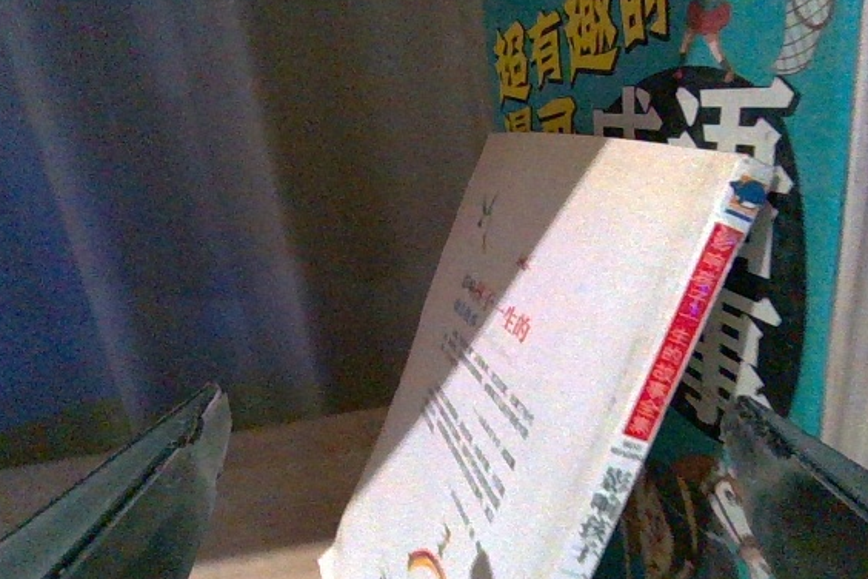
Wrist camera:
Query: In the image, which direction should the teal book at pixel <757, 137> be nudged to increase its distance from the paperback at pixel <540, 413>, left or right?
Result: right
Query: To pan the camera from the teal book at pixel <757, 137> toward the paperback at pixel <540, 413>, which way should it not turn, left or right?
Result: right
